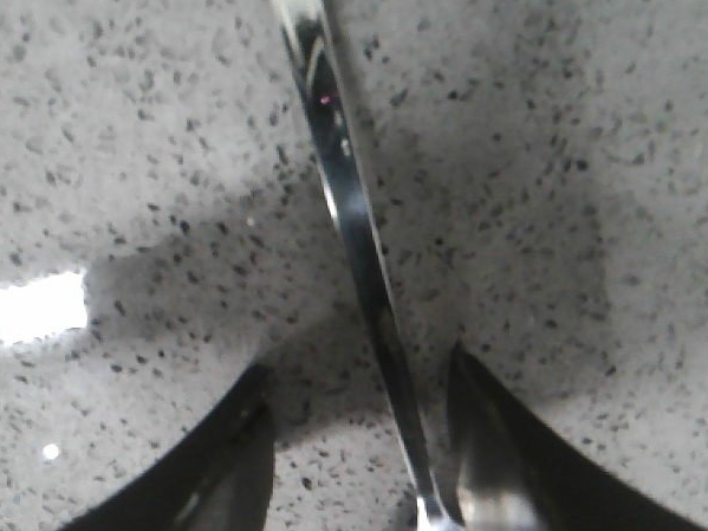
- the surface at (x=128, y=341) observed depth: 120 mm
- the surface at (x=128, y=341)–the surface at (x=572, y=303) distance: 93 mm
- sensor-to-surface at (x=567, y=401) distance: 132 mm
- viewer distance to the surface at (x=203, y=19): 102 mm
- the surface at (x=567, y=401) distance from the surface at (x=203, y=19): 109 mm
